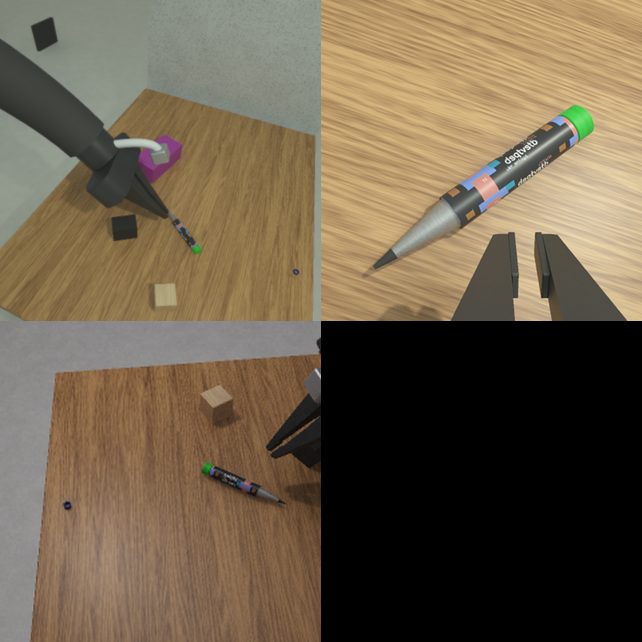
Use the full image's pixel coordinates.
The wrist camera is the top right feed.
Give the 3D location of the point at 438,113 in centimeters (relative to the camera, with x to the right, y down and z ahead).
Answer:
(-2.1, -2.3, 19.2)

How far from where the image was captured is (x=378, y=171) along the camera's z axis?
0.584ft

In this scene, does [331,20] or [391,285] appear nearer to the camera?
[391,285]

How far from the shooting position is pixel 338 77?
192mm

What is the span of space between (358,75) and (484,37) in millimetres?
69

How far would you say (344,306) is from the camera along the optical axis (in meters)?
0.16

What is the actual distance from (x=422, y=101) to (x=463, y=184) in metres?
0.05

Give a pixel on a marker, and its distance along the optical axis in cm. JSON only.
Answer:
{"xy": [495, 180], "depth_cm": 16.7}

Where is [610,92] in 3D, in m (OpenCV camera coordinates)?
(0.068, -0.036, 0.211)

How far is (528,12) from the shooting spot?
222 millimetres

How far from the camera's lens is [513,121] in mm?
197

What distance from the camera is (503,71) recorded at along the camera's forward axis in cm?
20.6

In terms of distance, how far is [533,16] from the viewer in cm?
22.2

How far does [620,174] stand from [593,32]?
8.5 centimetres

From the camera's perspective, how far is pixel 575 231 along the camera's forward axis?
0.18 meters

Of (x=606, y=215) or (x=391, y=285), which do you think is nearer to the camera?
(x=391, y=285)

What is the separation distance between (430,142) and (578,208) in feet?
0.25
